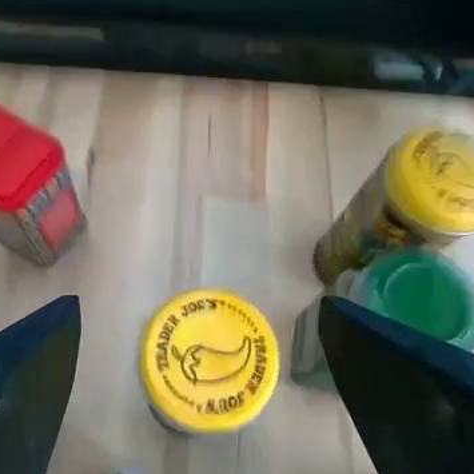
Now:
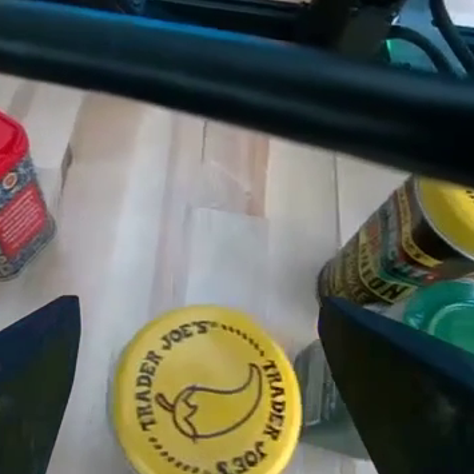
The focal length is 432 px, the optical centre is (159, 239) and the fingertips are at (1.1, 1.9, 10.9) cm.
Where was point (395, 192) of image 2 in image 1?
[370, 176]
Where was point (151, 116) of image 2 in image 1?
[161, 115]
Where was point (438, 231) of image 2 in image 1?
[401, 207]
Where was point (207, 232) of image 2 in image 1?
[216, 219]
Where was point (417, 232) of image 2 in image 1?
[386, 209]
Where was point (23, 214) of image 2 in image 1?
[62, 212]
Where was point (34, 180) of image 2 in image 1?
[69, 184]
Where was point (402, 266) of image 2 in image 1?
[377, 236]
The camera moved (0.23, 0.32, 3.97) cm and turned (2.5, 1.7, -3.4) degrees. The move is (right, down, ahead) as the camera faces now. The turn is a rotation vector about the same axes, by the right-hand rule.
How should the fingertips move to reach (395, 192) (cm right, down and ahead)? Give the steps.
Same point in image 1: (370, 176)
Lens distortion: small
Without the rotation = (370, 176) rotated by (-2.5, -1.7, 3.4) degrees = (356, 208)
Disparity in x = 356 - 395 = -39 px
Pixels from centre = 356 - 159 = 197 px
Depth = (focal length * move right - pixels from centre * move ahead) / disparity = (432 * 0.23 - 197 * 3.97) / (-39) = (99.36 - 782.09) / (-39) = -682.73 / (-39) = 17.5 cm
Right of the camera = (x - centre x) * depth / focal length = (395 - 159) * 17.5 / 432 = 9.6 cm
Down from the camera = (y - centre y) * depth / focal length = (192 - 239) * 17.5 / 432 = -1.9 cm
From the fingertips = (right, down, depth) - fingertips = (9.6, -1.9, 17.5) - (1.1, 1.9, 10.9) = (8.5, -3.8, 6.6) cm
Would the fingertips close on that exact spot? no
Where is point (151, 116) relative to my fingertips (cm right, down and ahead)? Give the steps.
Same point in image 1: (161, 115)
Lens distortion: small
Without the rotation = (161, 115) rotated by (-2.5, -1.7, 3.4) degrees = (155, 135)
Disparity in y = 135 - 116 = 19 px
Pixels from centre = 135 - 239 = -104 px
Depth = (focal length * move down - pixels from centre * move ahead) / disparity = (432 * 0.32 - (-104) * 3.97) / 19 = (138.24 - (-412.88)) / 19 = 551.12 / 19 = 29.0 cm
Right of the camera = (x - centre x) * depth / focal length = (151 - 159) * 29.0 / 432 = -0.5 cm
Down from the camera = (y - centre y) * depth / focal length = (116 - 239) * 29.0 / 432 = -8.3 cm
From the fingertips = (right, down, depth) - fingertips = (-0.5, -8.3, 29.0) - (1.1, 1.9, 10.9) = (-1.6, -10.2, 18.1) cm
Would the fingertips close on that exact spot? no
